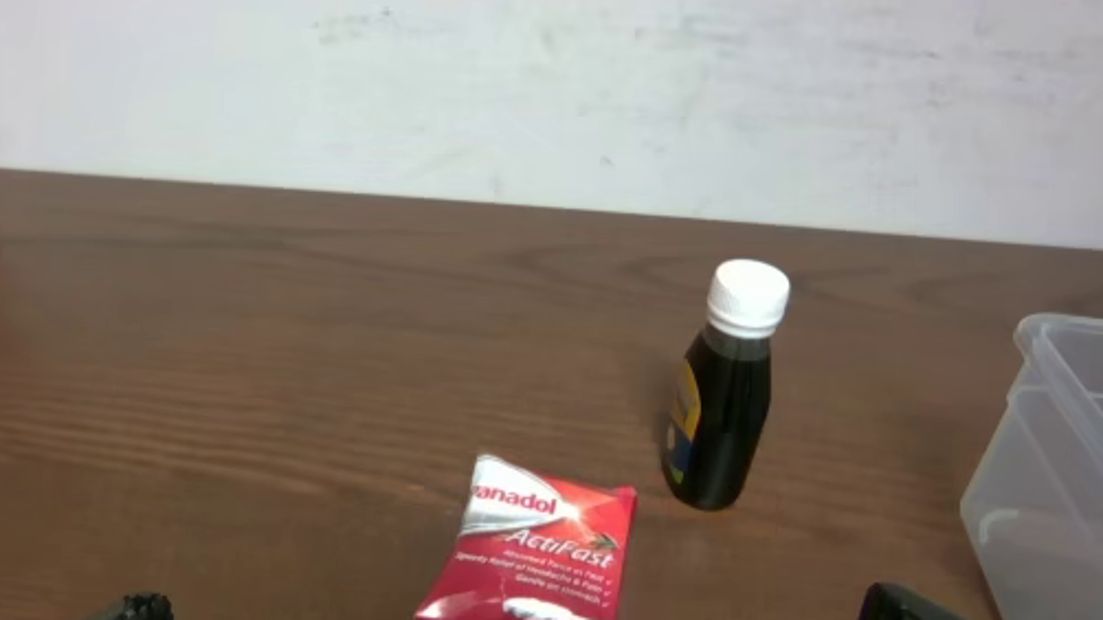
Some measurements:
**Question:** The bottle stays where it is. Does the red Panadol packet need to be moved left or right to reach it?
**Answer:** Right.

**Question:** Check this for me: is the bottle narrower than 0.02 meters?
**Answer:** No.

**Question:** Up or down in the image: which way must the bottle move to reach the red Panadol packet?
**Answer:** Down.

